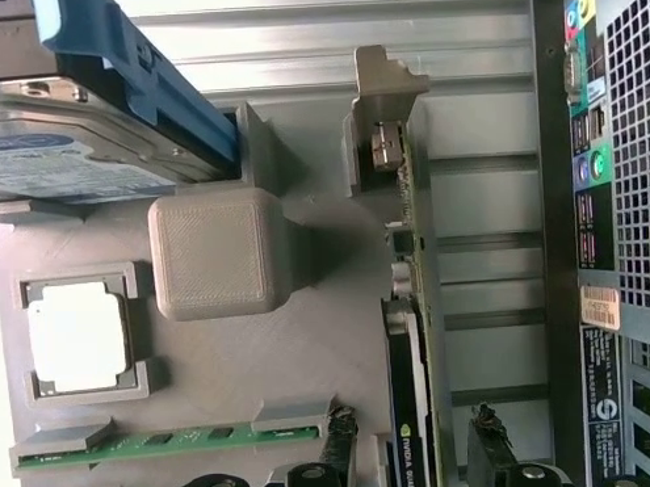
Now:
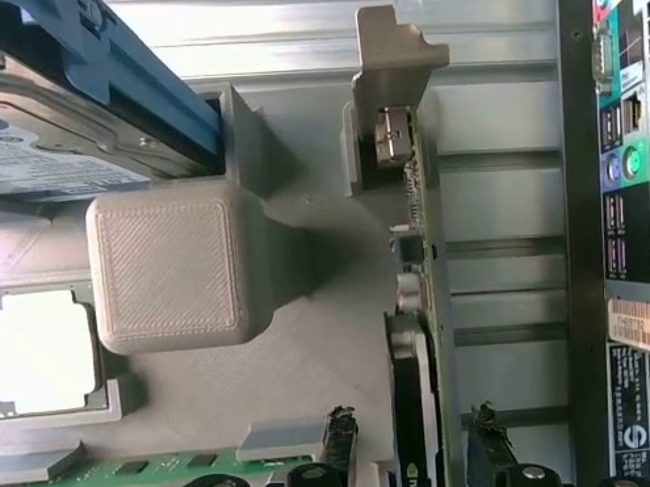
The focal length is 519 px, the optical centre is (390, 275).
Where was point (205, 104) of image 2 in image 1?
[224, 118]
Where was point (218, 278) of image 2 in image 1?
[251, 261]
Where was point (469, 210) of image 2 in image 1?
[457, 208]
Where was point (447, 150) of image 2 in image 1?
[436, 154]
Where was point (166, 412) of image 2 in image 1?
[187, 391]
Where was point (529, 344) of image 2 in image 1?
[512, 328]
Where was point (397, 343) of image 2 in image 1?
[391, 322]
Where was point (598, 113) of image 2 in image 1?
[570, 121]
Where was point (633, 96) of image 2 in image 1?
[598, 107]
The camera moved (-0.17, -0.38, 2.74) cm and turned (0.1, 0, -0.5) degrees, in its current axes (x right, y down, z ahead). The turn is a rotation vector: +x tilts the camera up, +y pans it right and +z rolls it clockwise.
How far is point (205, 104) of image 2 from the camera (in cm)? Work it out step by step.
Same point in image 1: (224, 118)
Lens distortion: small
Corrected for the turn = (224, 118) rotated by (-0.1, 0, 0.5) degrees = (225, 118)
Disparity in x = 225 - 205 = 20 px
Pixels from centre = 225 - 390 = -165 px
Depth = (focal length * move right - pixels from centre * move ahead) / disparity = (519 * (-0.17) - (-165) * 2.74) / 20 = (-88.23 - (-452.1)) / 20 = 363.87 / 20 = 18.2 cm
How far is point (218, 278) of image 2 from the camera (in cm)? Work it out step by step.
Same point in image 1: (251, 261)
Lens distortion: small
Corrected for the turn = (251, 261) rotated by (-0.1, 0, 0.5) degrees = (251, 261)
Disparity in x = 251 - 218 = 33 px
Pixels from centre = 251 - 390 = -139 px
Depth = (focal length * move right - pixels from centre * move ahead) / disparity = (519 * (-0.17) - (-139) * 2.74) / 33 = (-88.23 - (-380.86)) / 33 = 292.63 / 33 = 8.9 cm
